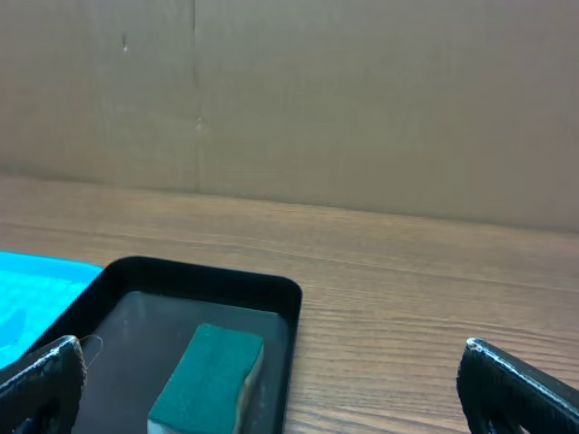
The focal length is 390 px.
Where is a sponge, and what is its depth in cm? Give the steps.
Pixel: (208, 376)
Edges: (175, 368), (241, 394)
Span in pixels = √((241 − 175)² + (394 − 368)²) = 71 px
True span ≈ 5.1 cm
Depth = focal length × true span / span in pixels = 390 × 5.1 / 71 = 28.0 cm
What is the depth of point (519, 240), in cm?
56.5
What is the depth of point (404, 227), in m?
0.583
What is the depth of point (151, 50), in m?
0.556
